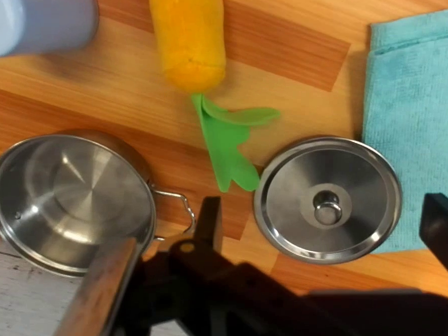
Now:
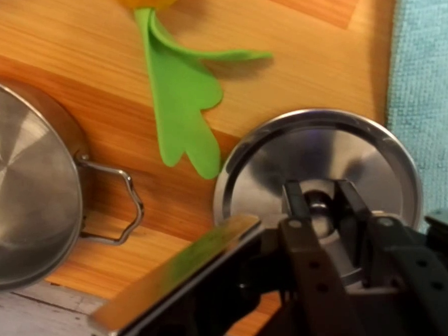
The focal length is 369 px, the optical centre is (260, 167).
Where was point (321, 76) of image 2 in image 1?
[315, 123]
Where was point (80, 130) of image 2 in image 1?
[145, 164]
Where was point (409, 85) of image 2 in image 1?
[376, 130]
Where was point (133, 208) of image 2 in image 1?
[182, 215]
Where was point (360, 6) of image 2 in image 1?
[341, 77]
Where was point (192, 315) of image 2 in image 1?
on the gripper
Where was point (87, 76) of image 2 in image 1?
[149, 127]
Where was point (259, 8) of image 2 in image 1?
[272, 80]
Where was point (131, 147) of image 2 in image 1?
[180, 174]
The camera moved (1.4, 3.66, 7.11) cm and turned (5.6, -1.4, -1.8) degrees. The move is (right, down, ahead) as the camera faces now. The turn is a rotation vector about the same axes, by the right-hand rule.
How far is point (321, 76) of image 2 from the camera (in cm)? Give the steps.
In image 1: (315, 123)
Lens distortion: small
With the camera's turn undone = (315, 123) rotated by (-5.6, 1.4, 1.8) degrees = (325, 161)
Disparity in y = 161 - 76 = 85 px
Pixels from centre = 161 - 167 = -6 px
Depth = (focal length * move down - pixels from centre * move ahead) / disparity = (369 * 3.66 - (-6) * 7.11) / 85 = (1350.54 - (-42.66)) / 85 = 1393.2 / 85 = 16.4 cm
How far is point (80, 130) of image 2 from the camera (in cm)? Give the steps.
In image 1: (145, 164)
Lens distortion: small
With the camera's turn undone = (145, 164) rotated by (-5.6, 1.4, 1.8) degrees = (154, 197)
Disparity in x = 154 - 80 = 74 px
Pixels from centre = 154 - 260 = -106 px
Depth = (focal length * move right - pixels from centre * move ahead) / disparity = (369 * 1.4 - (-106) * 7.11) / 74 = (516.6 - (-753.66)) / 74 = 1270.26 / 74 = 17.2 cm
